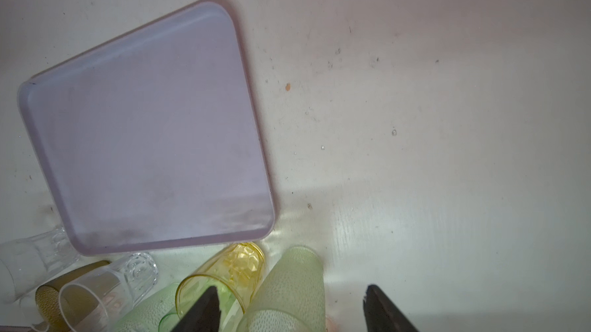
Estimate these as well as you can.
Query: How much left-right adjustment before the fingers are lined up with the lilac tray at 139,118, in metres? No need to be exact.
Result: Left 0.20 m
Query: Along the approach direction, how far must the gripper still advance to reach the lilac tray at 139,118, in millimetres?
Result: Approx. 245 mm
